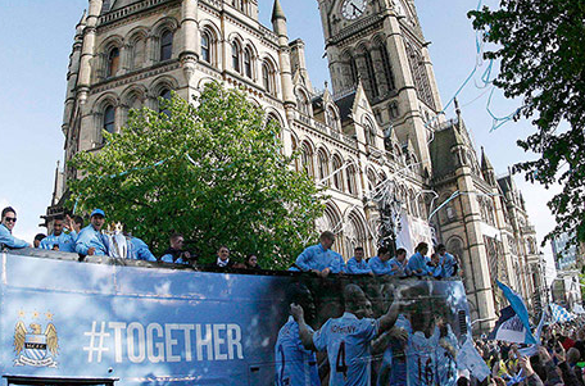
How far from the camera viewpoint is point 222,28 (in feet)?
101

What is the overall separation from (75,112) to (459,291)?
25232 mm

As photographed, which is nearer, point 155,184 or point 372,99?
point 155,184

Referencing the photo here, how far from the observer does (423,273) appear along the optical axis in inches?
452

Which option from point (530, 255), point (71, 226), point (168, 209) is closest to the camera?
point (71, 226)

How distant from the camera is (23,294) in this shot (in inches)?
257

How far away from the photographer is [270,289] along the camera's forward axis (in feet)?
28.3

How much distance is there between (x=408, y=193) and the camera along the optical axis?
1947 inches

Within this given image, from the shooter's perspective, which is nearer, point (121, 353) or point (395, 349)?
point (121, 353)

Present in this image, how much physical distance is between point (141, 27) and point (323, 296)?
25004 mm

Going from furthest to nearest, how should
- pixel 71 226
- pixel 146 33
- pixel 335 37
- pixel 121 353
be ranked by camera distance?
pixel 335 37 → pixel 146 33 → pixel 71 226 → pixel 121 353

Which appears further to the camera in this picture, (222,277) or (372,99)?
(372,99)

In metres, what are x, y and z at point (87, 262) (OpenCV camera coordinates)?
(-2.56, 0.86, 7.04)

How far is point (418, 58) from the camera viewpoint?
6086 centimetres

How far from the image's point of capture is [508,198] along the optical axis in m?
69.6

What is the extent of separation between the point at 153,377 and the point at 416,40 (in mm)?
59408

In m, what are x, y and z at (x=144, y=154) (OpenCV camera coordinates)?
(-5.34, -1.39, 20.18)

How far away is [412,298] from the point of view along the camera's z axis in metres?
10.8

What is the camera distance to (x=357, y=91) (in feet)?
151

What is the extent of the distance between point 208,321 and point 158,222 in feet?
38.4

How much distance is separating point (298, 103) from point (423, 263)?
1052 inches

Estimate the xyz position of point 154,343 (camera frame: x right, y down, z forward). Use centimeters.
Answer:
(-179, 193, 735)

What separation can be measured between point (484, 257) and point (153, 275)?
4683 centimetres
